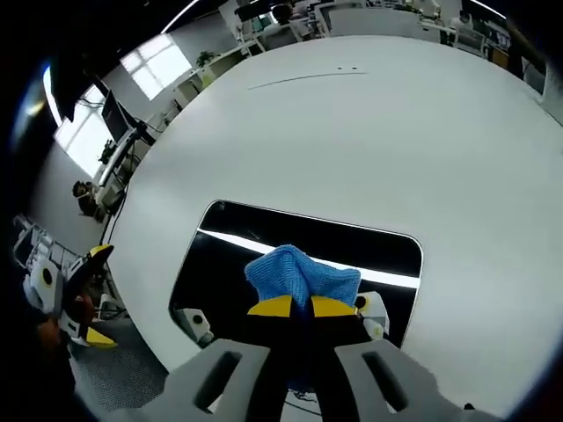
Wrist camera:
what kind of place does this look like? It looks like an indoor office or lab with windows and desks in the background.
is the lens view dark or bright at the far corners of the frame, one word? Dark
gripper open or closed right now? The gripper looks closed or nearly closed, with its yellow-tipped fingers close together at the blue cloth.
Next, the distance between the surface at <431, 313> and the spot at <352, 132>. [cm] 21.0 centimetres
